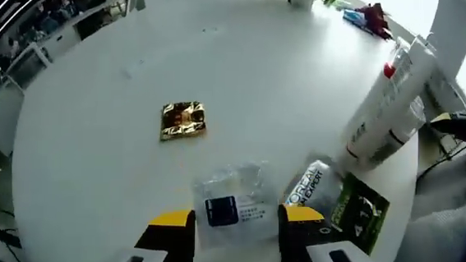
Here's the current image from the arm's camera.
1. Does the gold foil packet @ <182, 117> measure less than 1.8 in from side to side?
No.
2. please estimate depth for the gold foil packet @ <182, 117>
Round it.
9 in.
